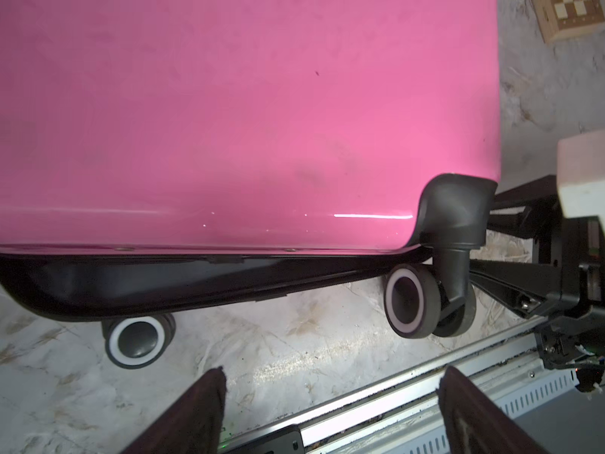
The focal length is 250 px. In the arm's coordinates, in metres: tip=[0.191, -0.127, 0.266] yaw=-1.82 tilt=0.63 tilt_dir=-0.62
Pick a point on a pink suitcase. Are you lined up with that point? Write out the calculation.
Pink suitcase: at (221, 152)
Spot straight below the gripper: (286, 295)
Error right in the picture ~ -0.051 m
Error up in the picture ~ 0.093 m
Picture right, in the arm's axes = (cos(yaw), sin(yaw)) = (cos(-1.82), sin(-1.82)) = (-0.247, -0.969)
Picture up, in the arm's axes = (-sin(yaw), cos(yaw)) = (0.969, -0.247)
Move = error right * picture right + error up * picture up = -0.051 * (-0.247, -0.969) + 0.093 * (0.969, -0.247) = (0.103, 0.026) m
New position = tip + move = (0.191, -0.127) + (0.103, 0.026) = (0.294, -0.101) m
Distance to move = sqrt(0.103**2 + 0.026**2) = 0.106 m
Lined up (within 0.02 m)? 0.106 >= 0.02, so no
